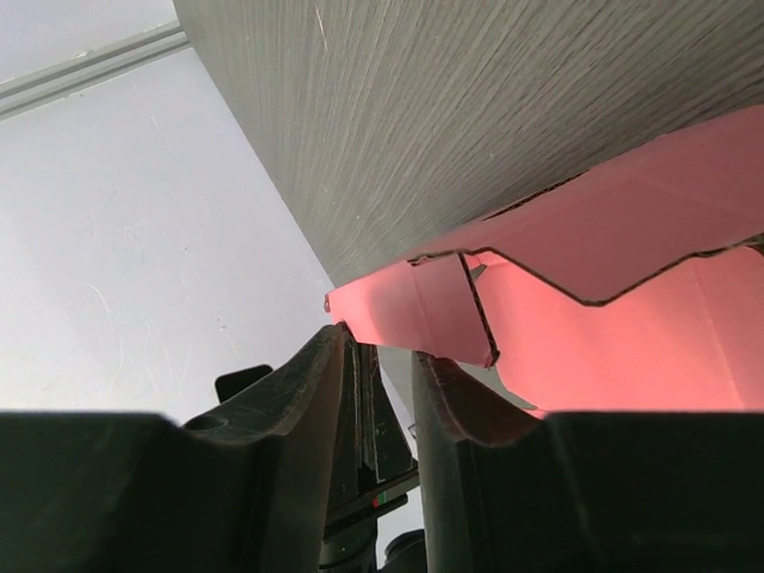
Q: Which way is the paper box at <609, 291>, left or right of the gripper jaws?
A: Right, no doubt.
